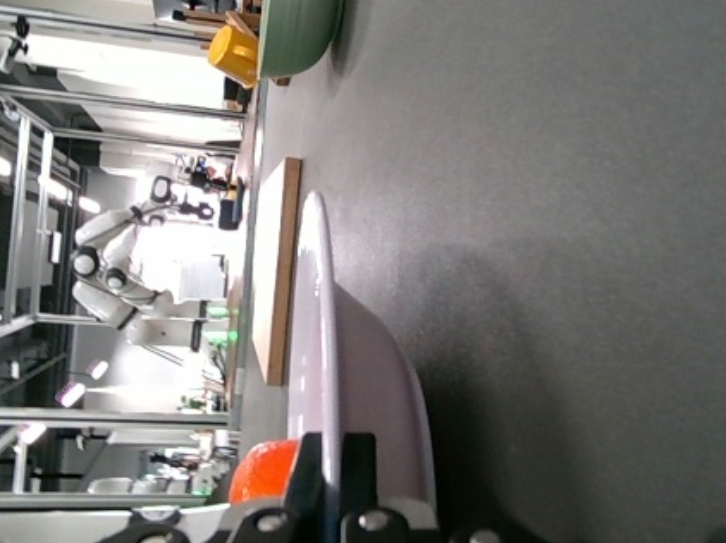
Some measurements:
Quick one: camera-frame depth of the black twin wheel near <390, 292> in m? not visible
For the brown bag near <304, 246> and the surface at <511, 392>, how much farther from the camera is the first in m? not found
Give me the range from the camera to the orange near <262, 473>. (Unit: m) 0.207 metres
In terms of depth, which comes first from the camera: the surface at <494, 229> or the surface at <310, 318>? the surface at <494, 229>
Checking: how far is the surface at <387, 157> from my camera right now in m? 0.319 metres
